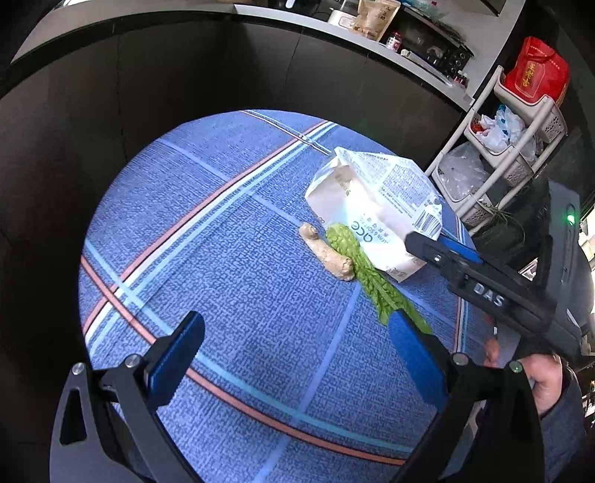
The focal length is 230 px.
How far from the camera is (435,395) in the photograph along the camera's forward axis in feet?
0.192

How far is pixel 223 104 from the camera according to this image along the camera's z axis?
0.905m

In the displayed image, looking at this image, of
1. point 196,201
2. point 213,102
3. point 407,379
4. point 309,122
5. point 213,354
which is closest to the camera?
point 213,354

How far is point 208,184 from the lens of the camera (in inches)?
8.96

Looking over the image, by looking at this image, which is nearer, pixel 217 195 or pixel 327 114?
pixel 217 195

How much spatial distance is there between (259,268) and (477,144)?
1.017 metres

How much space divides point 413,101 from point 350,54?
391 millimetres

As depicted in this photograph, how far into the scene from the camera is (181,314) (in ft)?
0.490

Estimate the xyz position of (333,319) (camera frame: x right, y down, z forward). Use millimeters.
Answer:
(30, 62, 187)

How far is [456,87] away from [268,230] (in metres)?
1.335

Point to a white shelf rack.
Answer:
[513, 141]

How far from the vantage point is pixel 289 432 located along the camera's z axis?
0.404ft

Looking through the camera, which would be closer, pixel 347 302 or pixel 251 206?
pixel 347 302

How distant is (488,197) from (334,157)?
1.082 metres

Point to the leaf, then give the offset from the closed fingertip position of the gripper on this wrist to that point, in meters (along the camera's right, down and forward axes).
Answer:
[376, 282], offset (0.076, 0.000, 0.080)

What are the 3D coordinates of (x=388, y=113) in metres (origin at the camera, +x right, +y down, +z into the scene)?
(0.446, -0.658, 0.931)

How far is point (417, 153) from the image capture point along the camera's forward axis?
1.098 meters

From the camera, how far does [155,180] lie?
0.679 feet

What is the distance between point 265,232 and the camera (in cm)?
21.6
